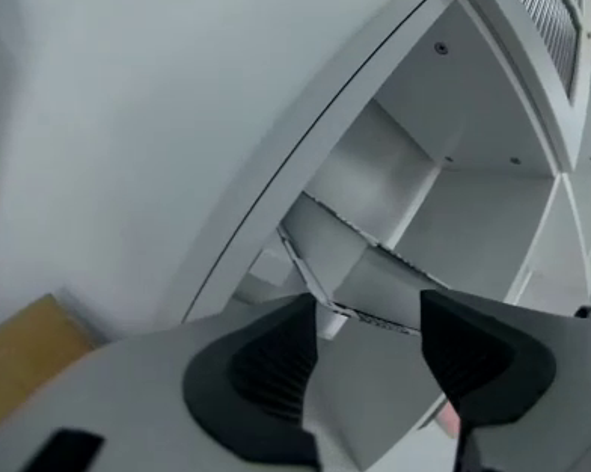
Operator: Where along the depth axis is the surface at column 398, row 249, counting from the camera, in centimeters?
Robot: About 38.2cm from the camera.
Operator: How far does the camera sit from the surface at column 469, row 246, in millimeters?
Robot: Roughly 252mm from the viewpoint.
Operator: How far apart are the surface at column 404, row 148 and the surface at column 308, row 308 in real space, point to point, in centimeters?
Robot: My estimate is 35.9cm.
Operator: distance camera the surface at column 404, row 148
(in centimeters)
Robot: It's roughly 34.3cm from the lens.
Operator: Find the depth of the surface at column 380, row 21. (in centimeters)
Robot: Looks like 8.3cm.
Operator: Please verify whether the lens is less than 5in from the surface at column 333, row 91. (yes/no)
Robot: yes
